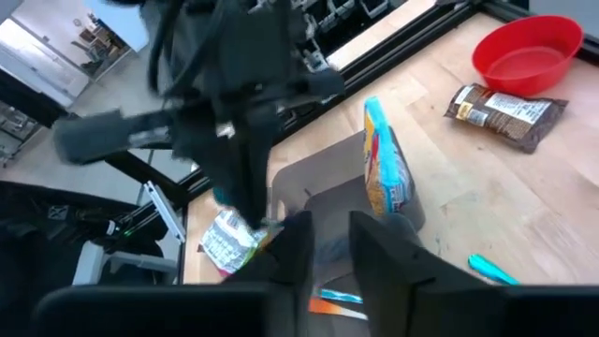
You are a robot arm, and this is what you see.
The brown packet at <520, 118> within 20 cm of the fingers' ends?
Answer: No
